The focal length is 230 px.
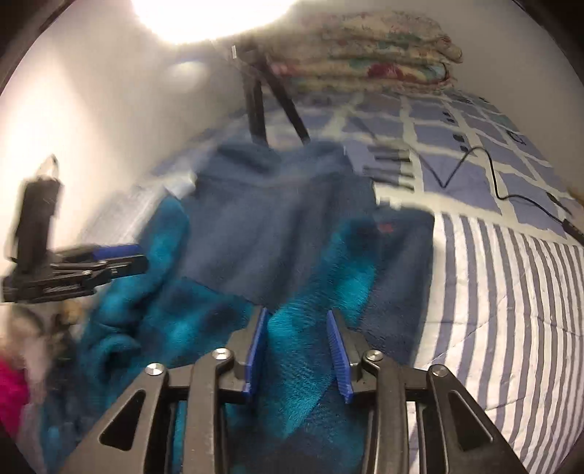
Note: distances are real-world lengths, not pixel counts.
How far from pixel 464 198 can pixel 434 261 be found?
124 millimetres

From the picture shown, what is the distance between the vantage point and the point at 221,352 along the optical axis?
76 millimetres

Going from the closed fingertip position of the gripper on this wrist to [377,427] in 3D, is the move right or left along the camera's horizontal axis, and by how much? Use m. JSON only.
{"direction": "right", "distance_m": 0.022}

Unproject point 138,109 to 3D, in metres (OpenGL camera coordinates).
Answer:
(-0.451, 0.418, -0.439)

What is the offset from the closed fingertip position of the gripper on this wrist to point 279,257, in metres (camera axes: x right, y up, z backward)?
(-0.011, 0.033, -0.034)

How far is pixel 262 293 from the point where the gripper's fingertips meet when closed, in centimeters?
3.2

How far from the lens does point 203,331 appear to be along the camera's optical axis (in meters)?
0.142

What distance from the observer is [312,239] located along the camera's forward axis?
0.166 metres

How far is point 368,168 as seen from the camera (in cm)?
27.4

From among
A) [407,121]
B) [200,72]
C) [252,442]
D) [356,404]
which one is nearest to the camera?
[356,404]

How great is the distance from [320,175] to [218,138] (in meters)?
0.386

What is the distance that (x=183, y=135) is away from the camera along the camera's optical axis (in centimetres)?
59.7

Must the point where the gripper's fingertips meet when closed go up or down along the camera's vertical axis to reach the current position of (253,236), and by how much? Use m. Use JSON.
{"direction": "up", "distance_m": 0.049}

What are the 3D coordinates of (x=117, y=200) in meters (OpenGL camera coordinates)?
(-0.372, 0.109, -0.358)

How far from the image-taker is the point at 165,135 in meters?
0.547

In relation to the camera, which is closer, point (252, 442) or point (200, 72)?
point (252, 442)

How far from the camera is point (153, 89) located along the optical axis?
447 millimetres

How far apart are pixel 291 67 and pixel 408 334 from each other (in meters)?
0.873

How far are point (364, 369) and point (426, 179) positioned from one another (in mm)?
262

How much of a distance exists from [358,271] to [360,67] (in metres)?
0.766

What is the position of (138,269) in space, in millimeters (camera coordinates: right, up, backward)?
(-142, -16, -170)

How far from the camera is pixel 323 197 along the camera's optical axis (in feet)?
0.595

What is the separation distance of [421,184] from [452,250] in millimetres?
108

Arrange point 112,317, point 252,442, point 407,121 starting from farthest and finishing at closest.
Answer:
point 407,121
point 112,317
point 252,442

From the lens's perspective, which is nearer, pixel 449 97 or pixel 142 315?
pixel 142 315

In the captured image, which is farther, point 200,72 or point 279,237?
point 200,72

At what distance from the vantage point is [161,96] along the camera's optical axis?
1.568 ft
